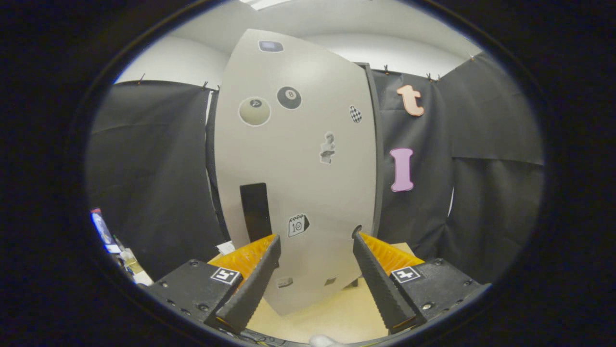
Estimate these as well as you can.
depth from camera for the spot at pixel 239,279
Report lengths in millimetres. Answer in JSON.
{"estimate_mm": 65}
Checking: how far is the spot at pixel 391,74 from the spot at pixel 239,279? Report lengths in millimetres. Answer in JSON.
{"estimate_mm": 1356}
distance camera the spot at pixel 391,74
Report lengths in millimetres. Answer in JSON.
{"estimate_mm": 801}
What's the depth of the spot at pixel 224,226 in this frame? Report lengths in millimetres. Answer in JSON.
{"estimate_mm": 1056}
how far is the spot at pixel 206,245 from the spot at pixel 210,204 in real life
Report lengths in millimetres. Answer in JSON.
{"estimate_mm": 397}
How far away from the viewer does the spot at pixel 433,195 sit? Report lengths in millimetres. Answer in JSON.
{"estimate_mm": 845}
Distance of the spot at pixel 403,237 from the lens? Report lengths in millimetres. Answer in JSON.
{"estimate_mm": 939}
